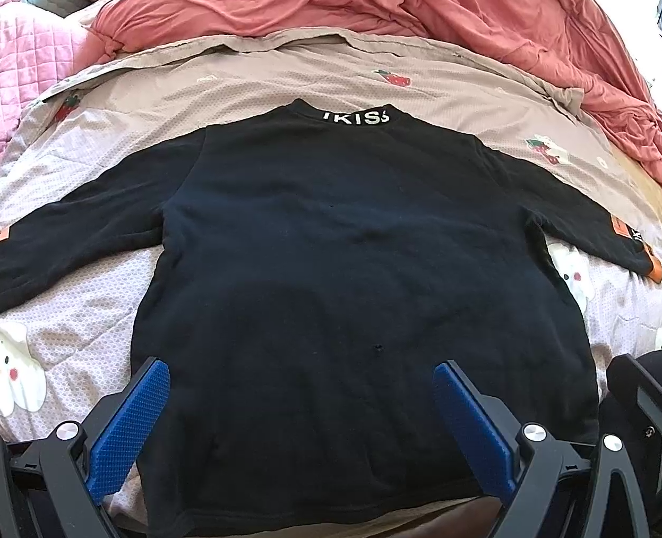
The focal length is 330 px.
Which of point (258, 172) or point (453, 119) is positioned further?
point (453, 119)

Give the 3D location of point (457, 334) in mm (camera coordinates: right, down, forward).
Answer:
(104, 53, 249)

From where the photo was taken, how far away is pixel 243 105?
403 mm

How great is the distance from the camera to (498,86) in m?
0.561

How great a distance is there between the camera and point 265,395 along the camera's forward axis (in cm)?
20.6

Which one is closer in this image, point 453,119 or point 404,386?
point 404,386

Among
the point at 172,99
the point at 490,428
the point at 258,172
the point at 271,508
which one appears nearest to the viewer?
the point at 490,428

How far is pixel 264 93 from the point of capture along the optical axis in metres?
0.407

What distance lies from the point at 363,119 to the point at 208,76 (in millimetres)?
272

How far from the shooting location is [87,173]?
1.016 feet

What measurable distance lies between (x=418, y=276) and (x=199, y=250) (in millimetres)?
186

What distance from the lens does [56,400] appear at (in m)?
0.178

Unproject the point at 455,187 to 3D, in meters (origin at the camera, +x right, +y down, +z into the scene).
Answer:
(0.146, -0.094, 0.351)

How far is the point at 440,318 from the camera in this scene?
10.03 inches

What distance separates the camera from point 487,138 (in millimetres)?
438

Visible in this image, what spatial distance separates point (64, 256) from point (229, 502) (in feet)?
0.867

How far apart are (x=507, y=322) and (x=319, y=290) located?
0.172 m
